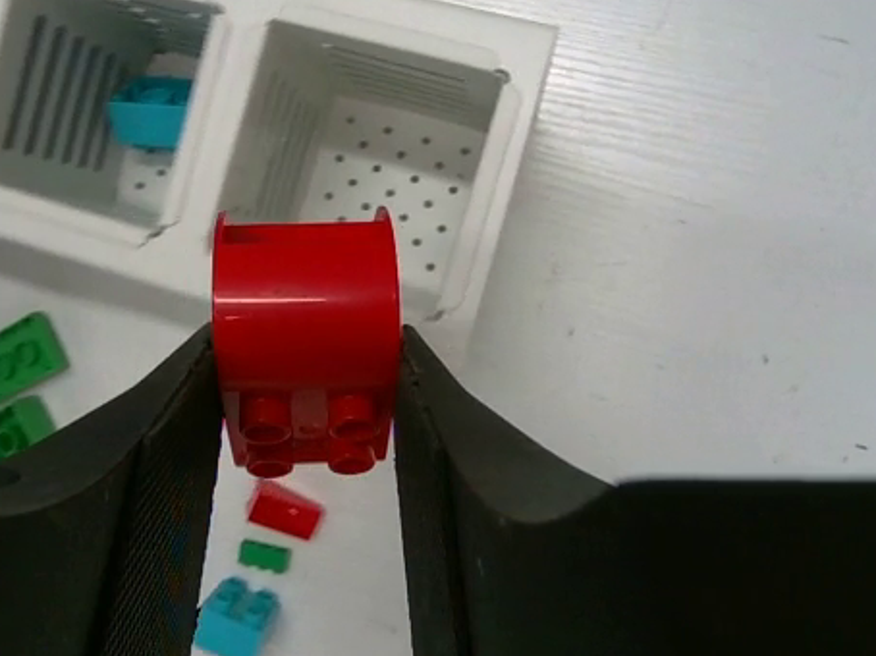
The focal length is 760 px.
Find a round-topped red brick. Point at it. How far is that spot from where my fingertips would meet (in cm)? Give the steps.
Where the fingertips would meet: pixel (310, 344), depth ≈ 14.9 cm
Round-topped red brick: pixel (305, 296), depth ≈ 12.9 cm
Ahead = object depth - fingertip depth = 12.9 - 14.9 = -2.0 cm
Right of the fingertips ≈ 0.0 cm
Down from the fingertips ≈ -1.0 cm
Total distance = sqrt(ahead^2 + right^2 + down^2) = sqrt((-2.0)^2 + 0.0^2 + (-1.0)^2) = 2.2 cm
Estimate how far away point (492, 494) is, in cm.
7.1
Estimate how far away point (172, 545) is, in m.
0.098
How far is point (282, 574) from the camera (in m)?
0.368
